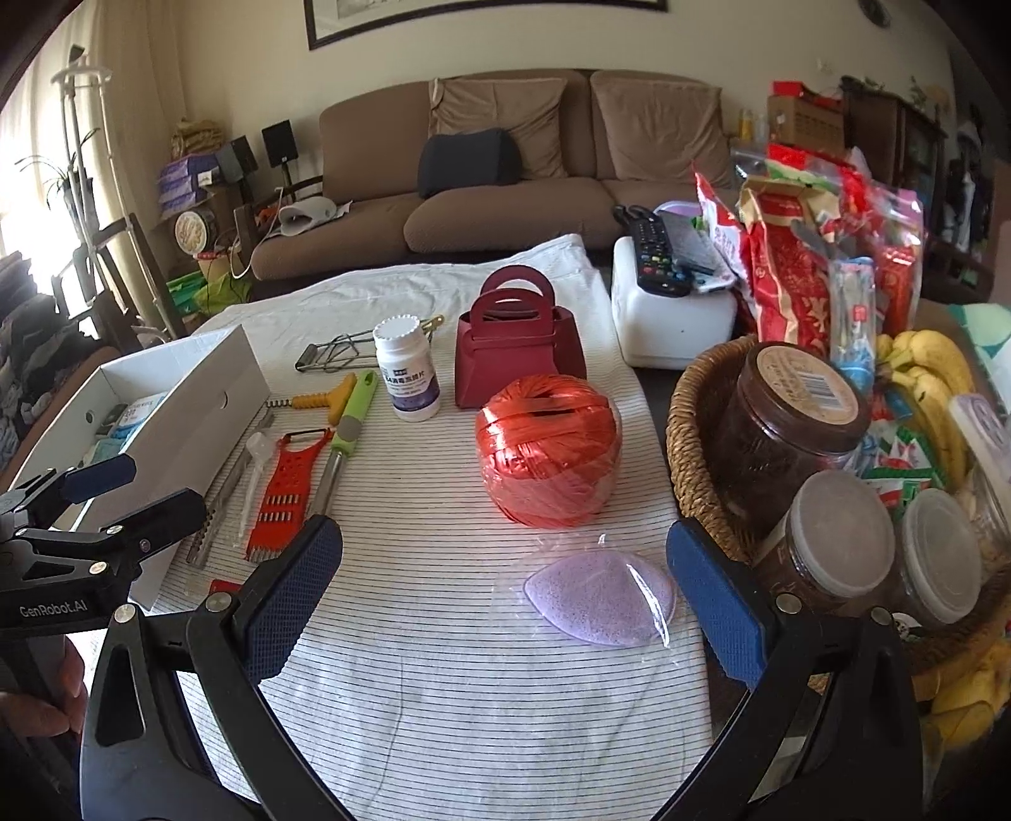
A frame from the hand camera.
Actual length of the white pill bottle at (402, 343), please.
0.100m
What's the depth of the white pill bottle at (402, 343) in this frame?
0.315m
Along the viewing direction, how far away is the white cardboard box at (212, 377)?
0.325m
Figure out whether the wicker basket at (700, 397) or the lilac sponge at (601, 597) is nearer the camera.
The lilac sponge
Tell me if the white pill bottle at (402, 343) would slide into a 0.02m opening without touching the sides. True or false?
False
